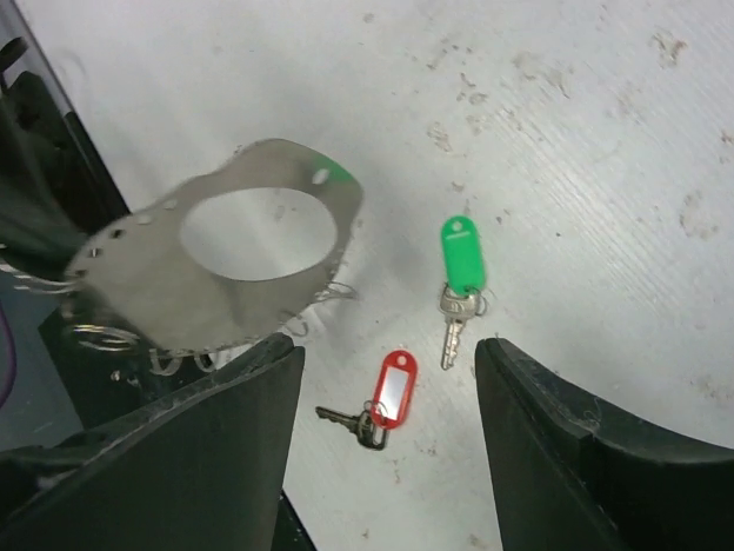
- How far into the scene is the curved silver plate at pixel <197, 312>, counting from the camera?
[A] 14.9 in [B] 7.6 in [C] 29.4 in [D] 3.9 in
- [B]
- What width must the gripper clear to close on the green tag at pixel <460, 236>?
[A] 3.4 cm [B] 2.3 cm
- [B]
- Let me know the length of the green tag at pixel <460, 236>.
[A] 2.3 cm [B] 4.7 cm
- [B]
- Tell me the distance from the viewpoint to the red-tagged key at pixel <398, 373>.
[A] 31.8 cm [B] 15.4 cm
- [A]
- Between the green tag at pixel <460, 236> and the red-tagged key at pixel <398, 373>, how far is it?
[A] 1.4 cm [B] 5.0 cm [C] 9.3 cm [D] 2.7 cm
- [C]
